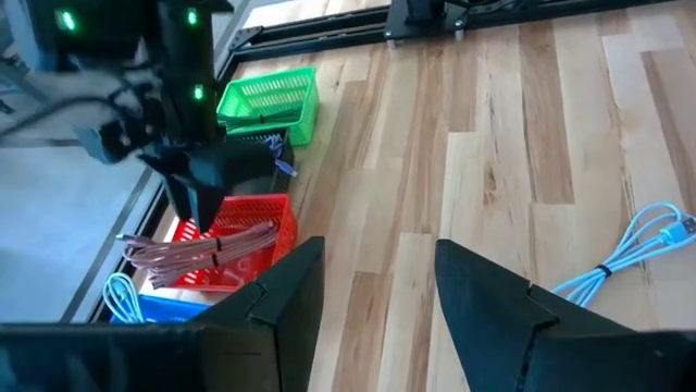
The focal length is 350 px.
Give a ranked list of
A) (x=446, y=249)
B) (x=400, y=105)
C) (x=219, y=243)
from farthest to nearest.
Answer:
(x=400, y=105), (x=219, y=243), (x=446, y=249)

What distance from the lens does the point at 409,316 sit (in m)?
0.352

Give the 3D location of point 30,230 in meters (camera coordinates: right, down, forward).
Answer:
(-2.065, 0.204, 2.253)

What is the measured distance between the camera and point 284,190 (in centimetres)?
47.7

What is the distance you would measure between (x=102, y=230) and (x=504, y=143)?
2327 millimetres

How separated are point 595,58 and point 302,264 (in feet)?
1.714

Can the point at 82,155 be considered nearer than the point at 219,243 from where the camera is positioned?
No

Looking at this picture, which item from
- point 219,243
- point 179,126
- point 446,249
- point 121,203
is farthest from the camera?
point 121,203

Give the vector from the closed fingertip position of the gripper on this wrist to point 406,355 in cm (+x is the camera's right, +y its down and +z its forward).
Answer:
(4.3, 13.0, 22.5)

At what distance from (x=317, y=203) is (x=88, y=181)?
2569 millimetres

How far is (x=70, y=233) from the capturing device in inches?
83.74

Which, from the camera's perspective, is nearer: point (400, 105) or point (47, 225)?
point (400, 105)

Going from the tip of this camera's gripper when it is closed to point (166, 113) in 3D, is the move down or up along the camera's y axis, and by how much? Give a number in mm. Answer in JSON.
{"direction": "up", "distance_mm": 89}

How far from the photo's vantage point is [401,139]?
1.547ft

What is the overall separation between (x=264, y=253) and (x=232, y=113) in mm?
263

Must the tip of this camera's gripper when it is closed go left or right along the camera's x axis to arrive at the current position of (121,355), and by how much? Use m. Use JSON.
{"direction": "left", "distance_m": 0.033}

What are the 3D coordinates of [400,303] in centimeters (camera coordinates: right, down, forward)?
(5.2, 10.7, 36.2)

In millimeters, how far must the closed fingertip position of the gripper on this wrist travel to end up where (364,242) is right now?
302

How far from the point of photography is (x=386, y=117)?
0.501 m

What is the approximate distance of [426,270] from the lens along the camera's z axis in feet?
1.216

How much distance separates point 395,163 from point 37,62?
34.9 centimetres

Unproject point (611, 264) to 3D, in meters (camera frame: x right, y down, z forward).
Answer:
(0.234, 0.059, 0.312)

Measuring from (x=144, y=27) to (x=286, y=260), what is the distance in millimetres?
265

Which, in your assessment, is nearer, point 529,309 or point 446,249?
point 529,309

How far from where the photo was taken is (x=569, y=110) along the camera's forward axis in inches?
16.41

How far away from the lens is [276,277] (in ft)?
0.254

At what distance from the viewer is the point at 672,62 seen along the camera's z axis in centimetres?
41.4
